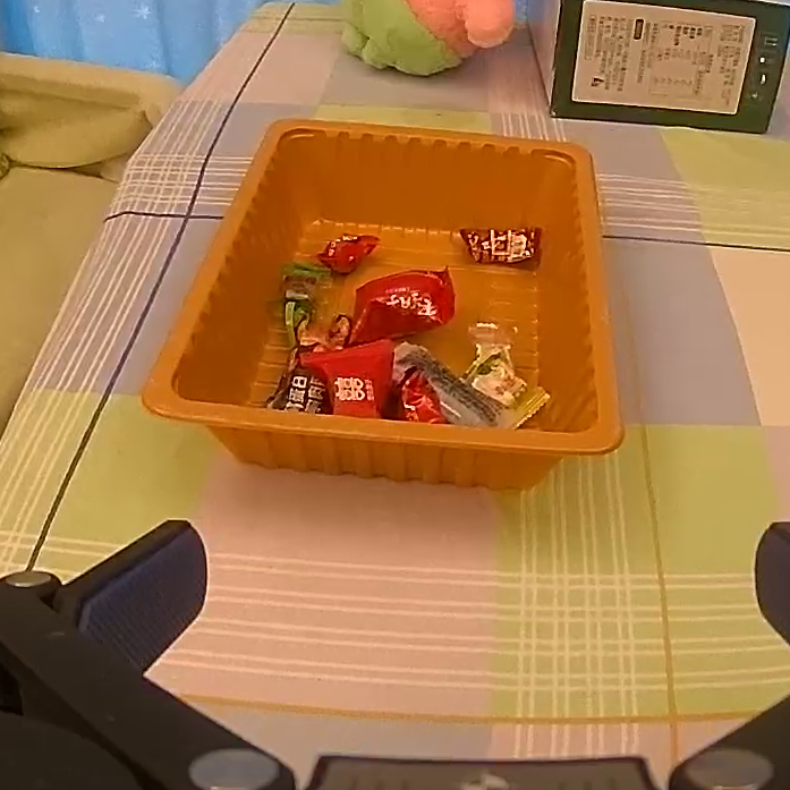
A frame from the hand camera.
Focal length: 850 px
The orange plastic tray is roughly 215 mm across.
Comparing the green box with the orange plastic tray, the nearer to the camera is the orange plastic tray.
